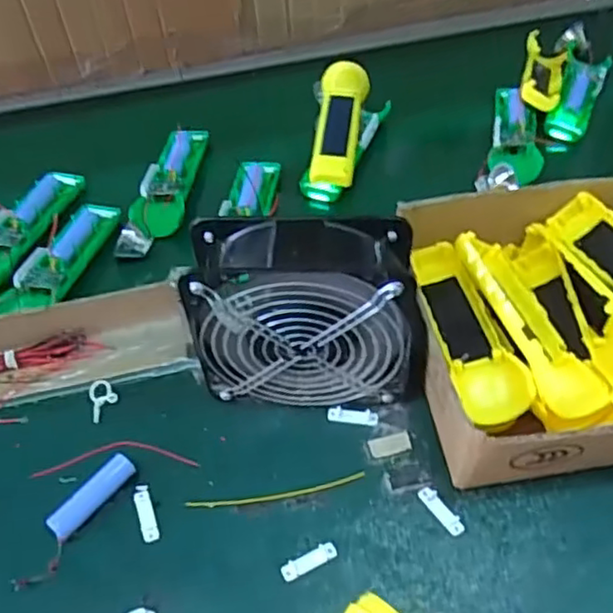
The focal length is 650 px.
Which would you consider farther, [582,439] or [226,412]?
[226,412]

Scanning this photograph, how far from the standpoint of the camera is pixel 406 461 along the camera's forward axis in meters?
0.471

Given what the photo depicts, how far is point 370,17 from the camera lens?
0.910m

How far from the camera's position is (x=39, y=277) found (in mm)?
596

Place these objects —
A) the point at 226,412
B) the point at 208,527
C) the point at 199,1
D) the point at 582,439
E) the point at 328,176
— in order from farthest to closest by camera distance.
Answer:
the point at 199,1 > the point at 328,176 > the point at 226,412 > the point at 208,527 > the point at 582,439

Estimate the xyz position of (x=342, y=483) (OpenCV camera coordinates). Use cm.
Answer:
(2.6, 12.7, 46.5)

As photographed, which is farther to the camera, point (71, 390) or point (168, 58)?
point (168, 58)

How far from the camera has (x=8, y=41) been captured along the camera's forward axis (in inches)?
32.18

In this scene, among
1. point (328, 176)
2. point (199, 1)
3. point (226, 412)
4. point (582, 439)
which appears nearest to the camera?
point (582, 439)

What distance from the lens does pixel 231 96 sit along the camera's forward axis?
87.3 centimetres

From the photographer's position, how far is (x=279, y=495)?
460 mm

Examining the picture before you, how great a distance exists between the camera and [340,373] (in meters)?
0.465

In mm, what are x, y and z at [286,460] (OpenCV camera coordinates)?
(-15, 113, 479)

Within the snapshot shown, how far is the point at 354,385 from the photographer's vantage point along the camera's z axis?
47.3 cm

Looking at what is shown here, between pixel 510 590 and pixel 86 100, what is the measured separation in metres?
0.768

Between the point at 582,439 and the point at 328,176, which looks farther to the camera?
the point at 328,176

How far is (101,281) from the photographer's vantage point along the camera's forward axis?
2.106 ft

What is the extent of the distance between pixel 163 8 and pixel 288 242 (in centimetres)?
55.6

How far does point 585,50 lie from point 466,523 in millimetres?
657

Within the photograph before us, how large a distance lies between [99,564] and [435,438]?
0.248 meters

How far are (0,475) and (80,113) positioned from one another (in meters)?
0.562

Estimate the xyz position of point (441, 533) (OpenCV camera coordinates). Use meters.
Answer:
(0.090, 0.152, 0.436)

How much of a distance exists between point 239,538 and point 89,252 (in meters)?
0.329
